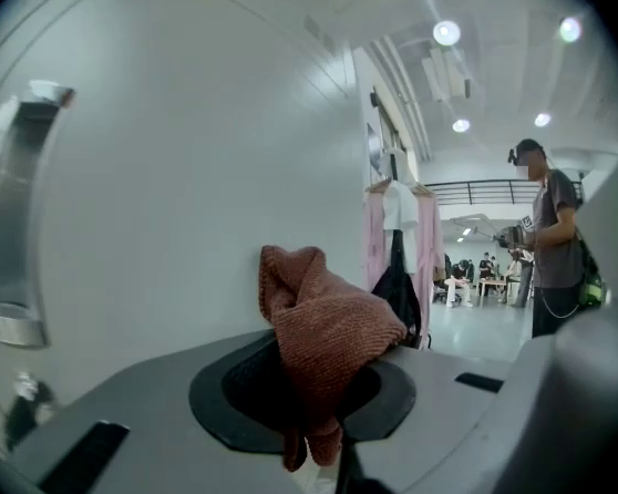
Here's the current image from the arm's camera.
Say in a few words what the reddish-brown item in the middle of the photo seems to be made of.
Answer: Soft, textured fabric
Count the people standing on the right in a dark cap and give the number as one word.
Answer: One
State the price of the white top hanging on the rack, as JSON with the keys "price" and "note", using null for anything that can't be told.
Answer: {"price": null, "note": "The photo doesn't show what the white top costs."}
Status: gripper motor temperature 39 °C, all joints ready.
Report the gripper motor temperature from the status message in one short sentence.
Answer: The gripper motor temperature is 39 °C.
is the camera less than 10 cm away from the bunched cloth near [320, 320]
Answer: yes
